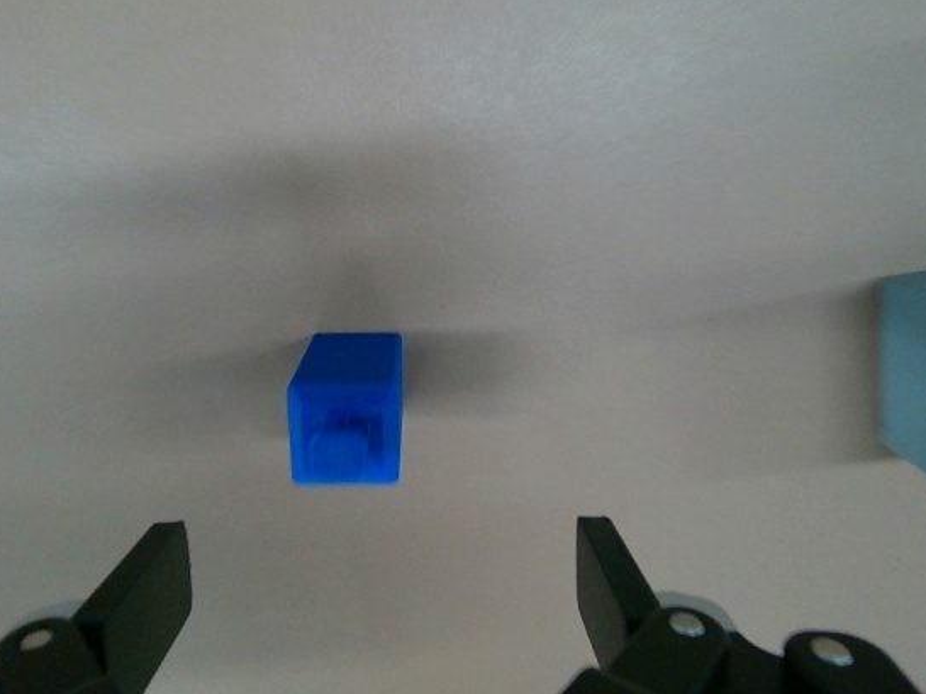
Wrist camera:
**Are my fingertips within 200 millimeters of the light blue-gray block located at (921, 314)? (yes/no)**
No

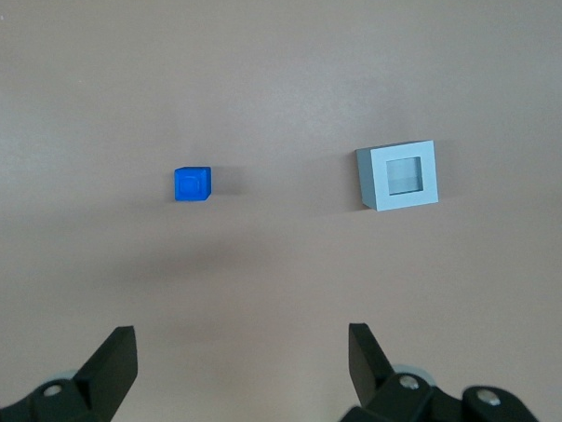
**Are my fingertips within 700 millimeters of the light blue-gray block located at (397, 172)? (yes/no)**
Yes

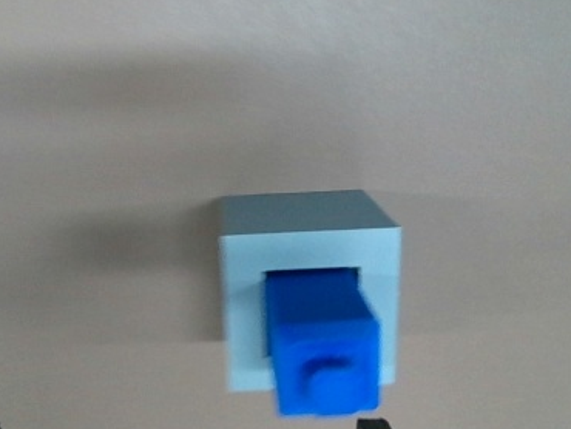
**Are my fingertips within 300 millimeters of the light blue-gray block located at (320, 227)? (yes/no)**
Yes

